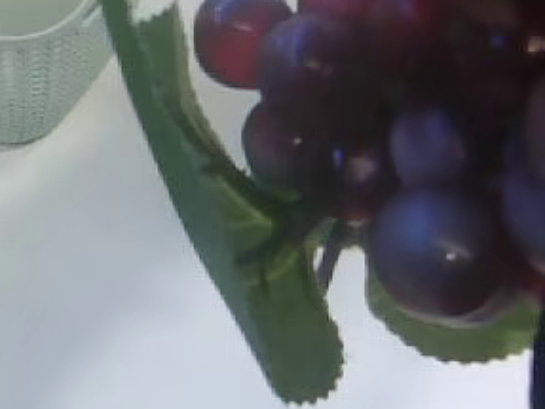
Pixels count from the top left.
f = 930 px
**Question:** Tell me if the surface at (519, 179) is farther away than the surface at (97, 343). True or false?
**Answer:** false

**Question:** distance the surface at (29, 46) and the surface at (357, 134)
Reply in plain English.
**Answer:** The surface at (29, 46) and the surface at (357, 134) sit about 29.5 cm from each other.

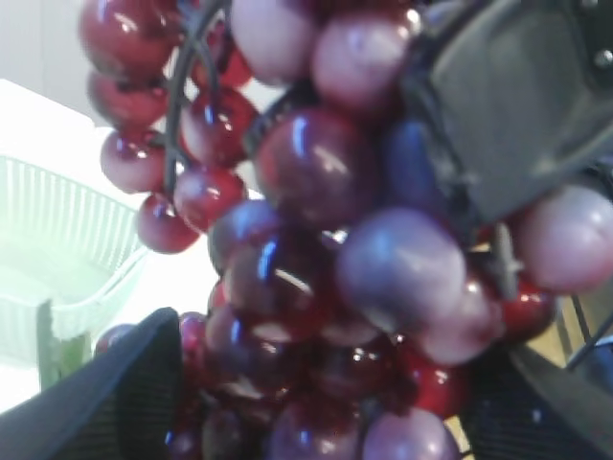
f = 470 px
**Question:** Tell me if the surface at (406, 395) is farther away than the surface at (419, 163). True or false?
**Answer:** true

**Question:** distance the surface at (465, 129) and the surface at (419, 163)
Reply in plain English.
**Answer:** The surface at (465, 129) and the surface at (419, 163) sit about 0.9 cm from each other.

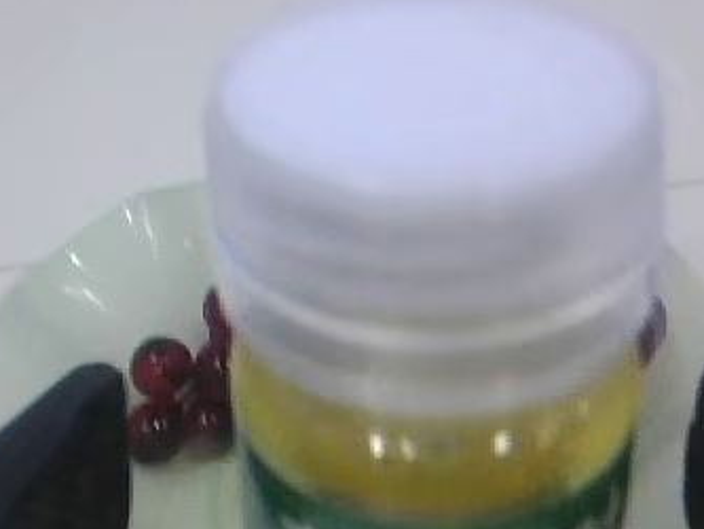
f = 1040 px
**Question:** Tell me if the surface at (7, 39) is farther away than the surface at (282, 320). True or false?
**Answer:** true

**Question:** distance the surface at (206, 371) and the surface at (81, 331)
Reply in plain English.
**Answer:** The surface at (206, 371) and the surface at (81, 331) sit about 4.1 cm from each other.

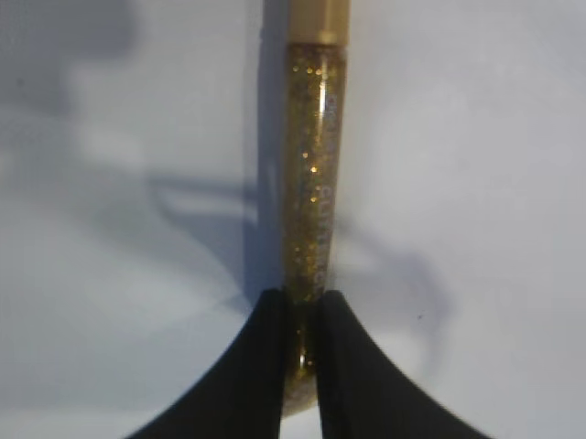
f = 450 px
**Question:** Tell me if the surface at (195, 318) is farther away than the surface at (301, 72). True or false?
**Answer:** true

**Question:** distance the surface at (108, 365) and the surface at (301, 72)
Reply in plain English.
**Answer:** The surface at (108, 365) and the surface at (301, 72) sit about 9.7 cm from each other.

